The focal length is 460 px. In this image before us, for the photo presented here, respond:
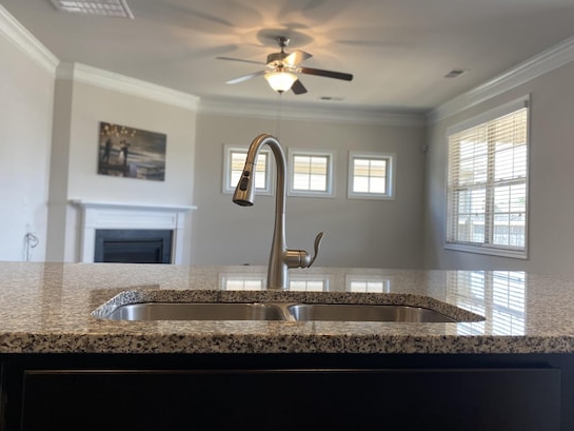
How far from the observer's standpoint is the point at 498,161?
4754 mm

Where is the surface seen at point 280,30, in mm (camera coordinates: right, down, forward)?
(-50, -1483, 3682)

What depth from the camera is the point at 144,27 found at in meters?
3.75

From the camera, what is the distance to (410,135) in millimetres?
6369

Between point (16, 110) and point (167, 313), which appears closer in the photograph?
point (167, 313)

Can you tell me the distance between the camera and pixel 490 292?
125cm

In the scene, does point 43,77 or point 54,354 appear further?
point 43,77

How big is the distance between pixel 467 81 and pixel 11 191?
4.53 meters

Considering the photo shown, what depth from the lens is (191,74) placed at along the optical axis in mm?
4946

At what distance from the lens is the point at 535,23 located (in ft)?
11.2

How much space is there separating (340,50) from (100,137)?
9.17 feet

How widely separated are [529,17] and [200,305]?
335cm

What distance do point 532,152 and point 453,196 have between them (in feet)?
4.95

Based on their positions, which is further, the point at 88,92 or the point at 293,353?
the point at 88,92

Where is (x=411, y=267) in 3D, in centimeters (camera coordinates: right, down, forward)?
(170, 70, 633)

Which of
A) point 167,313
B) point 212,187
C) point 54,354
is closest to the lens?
point 54,354

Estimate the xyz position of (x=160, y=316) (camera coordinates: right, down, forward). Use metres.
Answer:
(-0.32, 0.25, 1.18)

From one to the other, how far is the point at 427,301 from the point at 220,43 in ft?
11.3

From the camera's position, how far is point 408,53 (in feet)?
13.4

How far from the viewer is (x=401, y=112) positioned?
623cm

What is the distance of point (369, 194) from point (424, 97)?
149 cm

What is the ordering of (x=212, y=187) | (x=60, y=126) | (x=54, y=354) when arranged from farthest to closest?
(x=212, y=187)
(x=60, y=126)
(x=54, y=354)

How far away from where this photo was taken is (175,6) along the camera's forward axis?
336 cm
